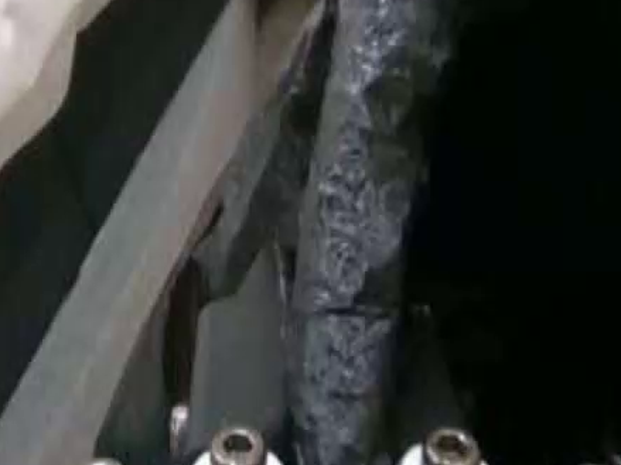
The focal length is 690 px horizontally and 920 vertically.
pixel column 99, row 226 camera range = 49.9 cm.
farther target (pixel column 184, row 37, pixel column 7, row 3) = Pixel column 184, row 37.
distance from pixel column 379, row 274 to pixel column 410, row 175 = 1.4 cm.
lens-to-pixel column 360, row 298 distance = 10.4 cm.
pixel column 410, row 175 distance from lens = 11.2 cm.
pixel column 36, row 419 to pixel column 360, row 298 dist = 35.2 cm.
pixel column 379, row 274 camera range = 10.6 cm.
